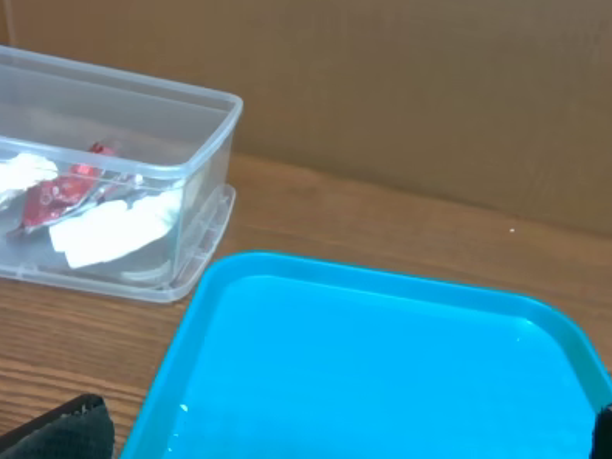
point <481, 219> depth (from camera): 0.572 m.
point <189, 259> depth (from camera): 0.403 m.
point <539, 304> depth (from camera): 0.401 m.
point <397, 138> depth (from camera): 0.580 m.
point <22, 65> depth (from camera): 0.465 m.
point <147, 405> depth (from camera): 0.267 m.
